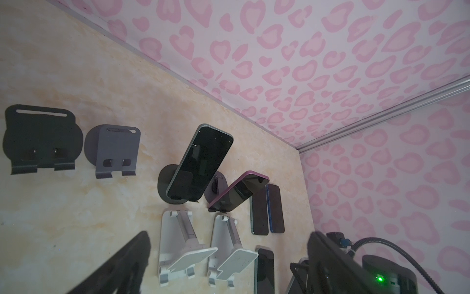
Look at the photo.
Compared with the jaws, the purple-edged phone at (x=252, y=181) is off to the right.
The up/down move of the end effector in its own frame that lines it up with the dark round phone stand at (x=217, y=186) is 186 millimetres down.
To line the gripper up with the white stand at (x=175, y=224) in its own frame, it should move 105 millimetres left and 192 millimetres down.
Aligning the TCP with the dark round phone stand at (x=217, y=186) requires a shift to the left.
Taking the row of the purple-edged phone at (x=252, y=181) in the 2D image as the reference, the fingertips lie below it.
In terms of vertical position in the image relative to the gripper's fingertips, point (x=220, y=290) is further down.
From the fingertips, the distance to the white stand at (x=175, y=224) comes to 279 millimetres.
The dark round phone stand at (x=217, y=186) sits 422 millimetres from the camera.
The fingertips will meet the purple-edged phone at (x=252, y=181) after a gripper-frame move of 52 millimetres right, 123 millimetres down and 211 millimetres forward.
